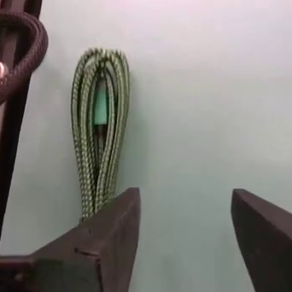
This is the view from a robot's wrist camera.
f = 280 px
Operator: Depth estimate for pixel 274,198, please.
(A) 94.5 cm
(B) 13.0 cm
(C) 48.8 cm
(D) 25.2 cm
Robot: (B) 13.0 cm
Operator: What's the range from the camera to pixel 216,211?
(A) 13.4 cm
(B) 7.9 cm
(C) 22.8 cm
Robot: (A) 13.4 cm
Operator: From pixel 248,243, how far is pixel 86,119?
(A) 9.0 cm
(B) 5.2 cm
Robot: (A) 9.0 cm
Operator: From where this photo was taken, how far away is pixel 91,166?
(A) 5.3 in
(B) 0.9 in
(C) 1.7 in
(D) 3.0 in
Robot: (A) 5.3 in
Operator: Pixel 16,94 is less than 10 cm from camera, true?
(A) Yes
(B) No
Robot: (B) No
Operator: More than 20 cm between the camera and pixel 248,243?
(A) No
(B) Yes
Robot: (A) No
